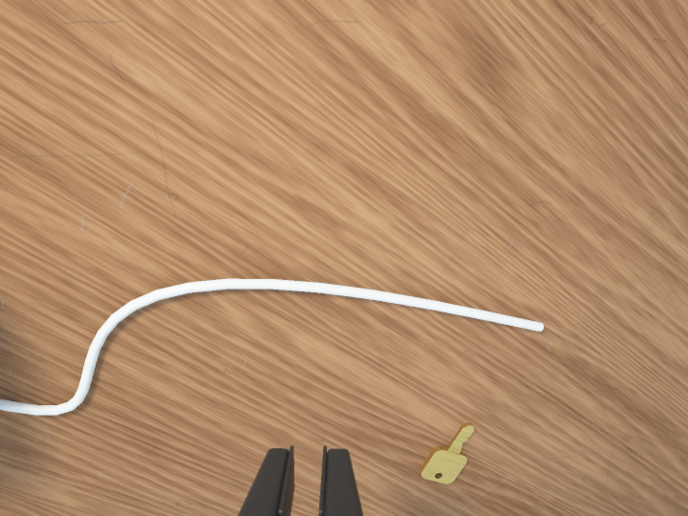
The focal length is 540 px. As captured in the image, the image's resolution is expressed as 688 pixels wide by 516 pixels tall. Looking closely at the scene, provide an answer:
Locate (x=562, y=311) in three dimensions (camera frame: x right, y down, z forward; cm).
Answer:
(10.3, 2.6, 25.7)

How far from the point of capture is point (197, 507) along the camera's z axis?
27.2 centimetres

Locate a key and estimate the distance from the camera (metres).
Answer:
[447, 458], 0.281 metres

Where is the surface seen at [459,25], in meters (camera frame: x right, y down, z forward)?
(0.041, -0.084, 0.196)

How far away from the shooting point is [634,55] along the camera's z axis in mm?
210

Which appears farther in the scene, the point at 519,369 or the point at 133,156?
the point at 519,369

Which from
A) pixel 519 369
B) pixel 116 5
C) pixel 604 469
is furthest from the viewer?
pixel 604 469

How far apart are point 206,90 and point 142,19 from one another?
29 millimetres

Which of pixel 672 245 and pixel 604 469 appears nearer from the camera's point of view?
pixel 672 245

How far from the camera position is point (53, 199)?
0.198 metres

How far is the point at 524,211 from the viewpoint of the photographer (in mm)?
231

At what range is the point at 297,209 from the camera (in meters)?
0.215

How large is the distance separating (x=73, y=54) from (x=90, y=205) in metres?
0.053

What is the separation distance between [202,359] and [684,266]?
22.8cm

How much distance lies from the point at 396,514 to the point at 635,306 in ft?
0.544

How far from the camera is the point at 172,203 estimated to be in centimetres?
20.6

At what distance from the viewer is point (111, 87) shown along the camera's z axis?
0.186 m

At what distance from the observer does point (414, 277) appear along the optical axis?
0.236 m
